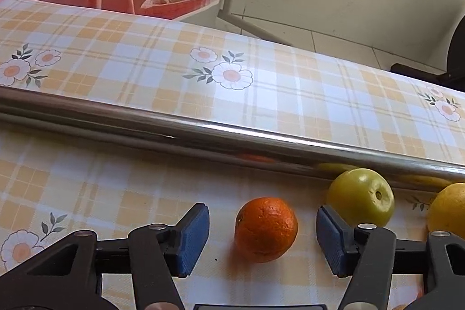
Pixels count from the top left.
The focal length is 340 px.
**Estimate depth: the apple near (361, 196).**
Roughly 20.4 cm.

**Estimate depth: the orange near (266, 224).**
Roughly 18.3 cm.

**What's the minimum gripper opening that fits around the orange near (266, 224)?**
Roughly 3.6 cm.

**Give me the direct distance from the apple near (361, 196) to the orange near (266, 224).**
Roughly 6.5 cm.

